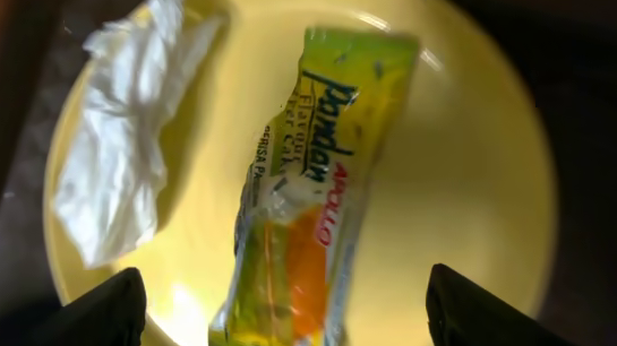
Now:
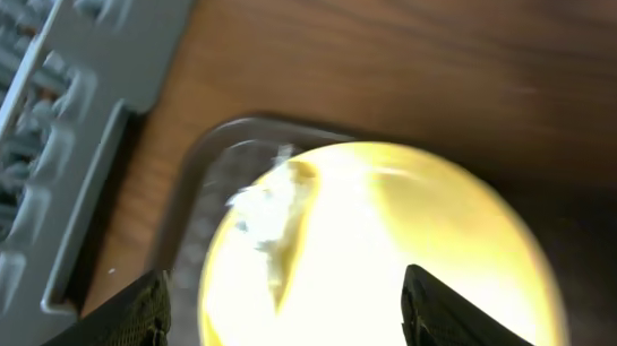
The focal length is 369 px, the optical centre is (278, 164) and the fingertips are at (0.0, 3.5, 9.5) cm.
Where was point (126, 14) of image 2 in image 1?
out of view
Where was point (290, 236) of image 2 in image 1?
[178, 104]
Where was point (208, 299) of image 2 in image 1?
[58, 202]
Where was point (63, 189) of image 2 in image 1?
out of view
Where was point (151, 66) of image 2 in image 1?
out of view
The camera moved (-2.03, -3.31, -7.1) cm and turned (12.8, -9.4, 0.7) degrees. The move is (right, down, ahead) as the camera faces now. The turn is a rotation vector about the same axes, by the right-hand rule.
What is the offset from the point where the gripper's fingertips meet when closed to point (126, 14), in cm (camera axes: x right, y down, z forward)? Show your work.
Match in image 1: out of view, so can't triangulate
Depth by eye ≈ 25.1 cm
Right of the camera ≈ -10.5 cm
Down from the camera ≈ -10.4 cm
From the fingertips = (right, down, depth) - fingertips = (-10.5, -10.4, 25.1) - (0.0, 3.5, 9.5) = (-10.5, -13.9, 15.6) cm
Between the fingers? no
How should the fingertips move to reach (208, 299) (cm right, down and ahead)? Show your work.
Match in image 1: (58, 202)
Lens distortion: small
Corrected for the turn = (58, 202) rotated by (-12.8, 9.4, -0.7) degrees = (126, 285)
Parallax in x = 126 - 208 = -82 px
Pixels from centre = 126 - 278 = -152 px
Depth = (focal length * move right - pixels from centre * move ahead) / parallax = (369 * (-2.03) - (-152) * (-7.1)) / (-82) = (-749.07 - 1079.2) / (-82) = -1828.27 / (-82) = 22.3 cm
Right of the camera = (x - centre x) * depth / focal length = (208 - 278) * 22.3 / 369 = -4.2 cm
Down from the camera = (y - centre y) * depth / focal length = (299 - 164) * 22.3 / 369 = 8.2 cm
From the fingertips = (right, down, depth) - fingertips = (-4.2, 8.2, 22.3) - (0.0, 3.5, 9.5) = (-4.2, 4.7, 12.8) cm
Between the fingers? no
